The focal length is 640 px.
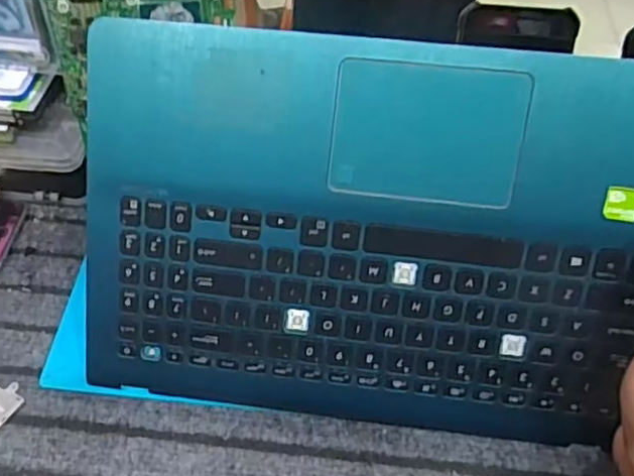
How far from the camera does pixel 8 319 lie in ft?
1.500

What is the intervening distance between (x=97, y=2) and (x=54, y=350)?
0.244m

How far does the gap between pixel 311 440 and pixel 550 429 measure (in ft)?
0.493

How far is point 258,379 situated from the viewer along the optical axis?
1.333 feet

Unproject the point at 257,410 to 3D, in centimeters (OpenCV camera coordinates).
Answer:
(-4.1, 11.7, 42.1)

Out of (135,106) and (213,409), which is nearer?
(135,106)

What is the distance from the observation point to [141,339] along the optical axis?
40.4 centimetres

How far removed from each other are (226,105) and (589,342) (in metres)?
0.257

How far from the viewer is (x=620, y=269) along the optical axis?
0.378 m

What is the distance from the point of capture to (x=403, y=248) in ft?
1.265

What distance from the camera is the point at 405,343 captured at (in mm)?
397

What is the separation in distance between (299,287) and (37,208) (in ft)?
0.883

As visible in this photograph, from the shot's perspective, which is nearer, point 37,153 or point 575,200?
point 575,200

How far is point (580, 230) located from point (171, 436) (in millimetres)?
280

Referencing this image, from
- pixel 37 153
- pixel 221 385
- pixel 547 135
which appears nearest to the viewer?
pixel 547 135

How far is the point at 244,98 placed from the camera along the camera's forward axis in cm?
37.4

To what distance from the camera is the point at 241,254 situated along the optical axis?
1.281 feet

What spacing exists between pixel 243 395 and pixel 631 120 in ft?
0.913

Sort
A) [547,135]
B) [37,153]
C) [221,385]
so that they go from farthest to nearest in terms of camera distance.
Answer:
[37,153] → [221,385] → [547,135]

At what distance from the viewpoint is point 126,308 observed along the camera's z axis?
40.1 centimetres

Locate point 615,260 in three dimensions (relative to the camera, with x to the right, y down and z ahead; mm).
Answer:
(169, 14, 376)

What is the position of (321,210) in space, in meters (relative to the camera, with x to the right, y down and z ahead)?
(0.001, -0.015, 0.382)
